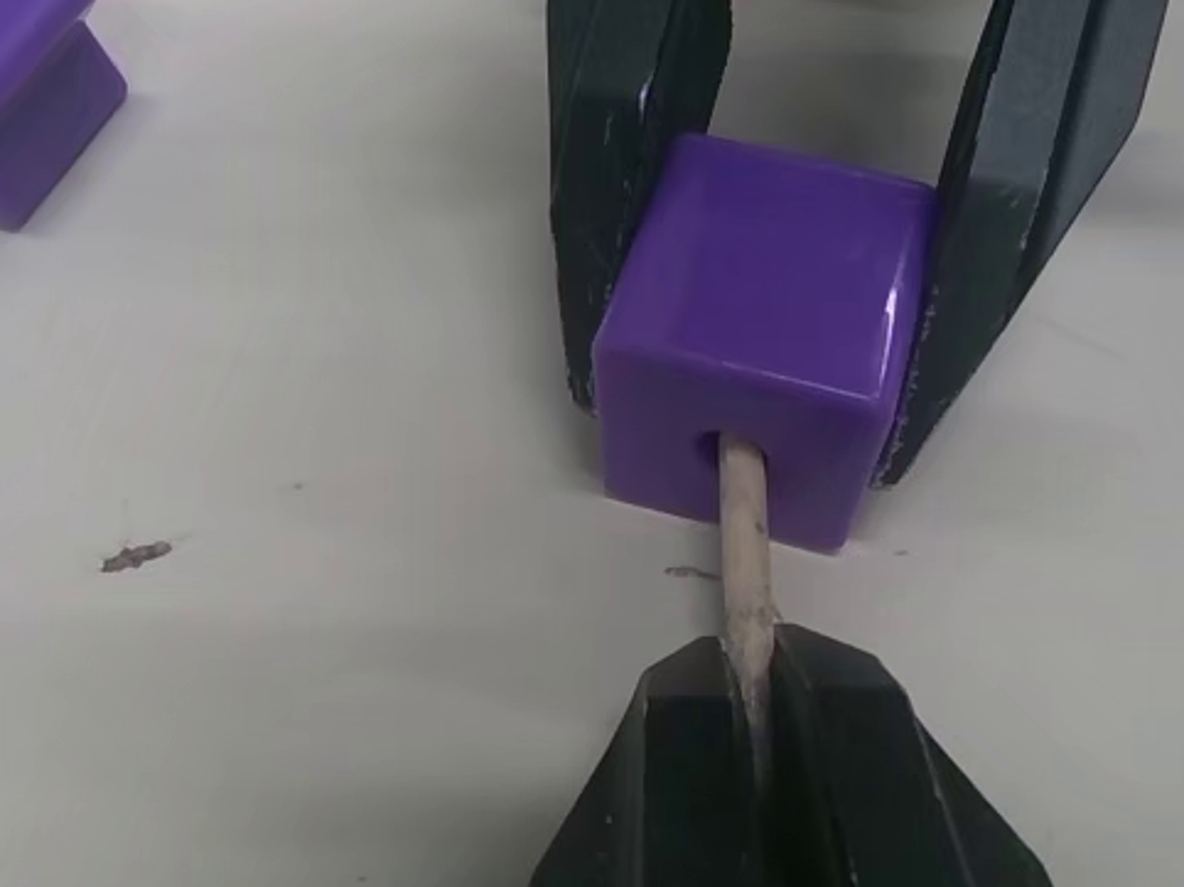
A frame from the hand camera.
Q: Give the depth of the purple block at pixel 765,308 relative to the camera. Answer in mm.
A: 91 mm
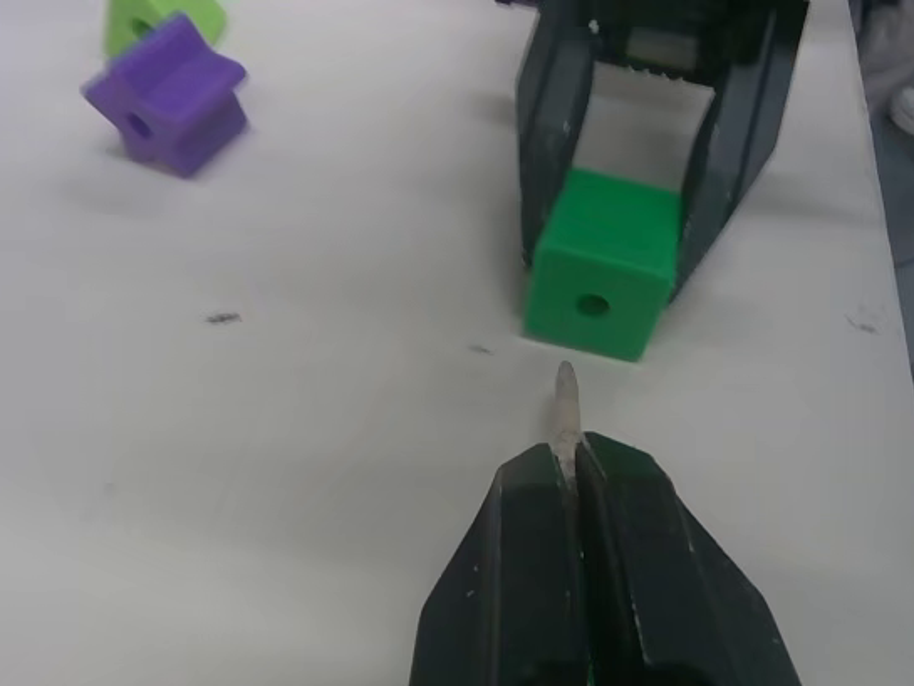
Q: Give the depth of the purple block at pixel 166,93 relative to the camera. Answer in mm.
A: 170 mm
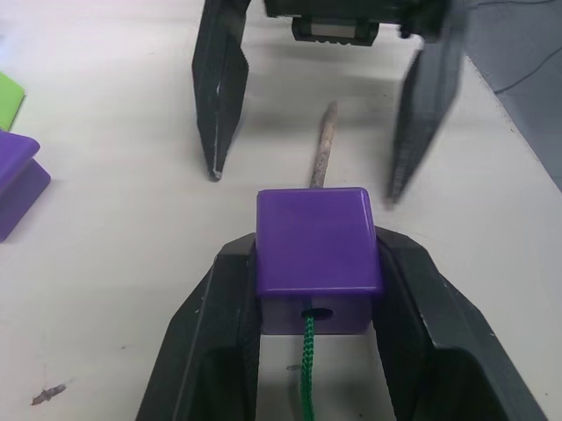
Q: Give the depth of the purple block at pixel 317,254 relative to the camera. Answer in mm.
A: 78 mm
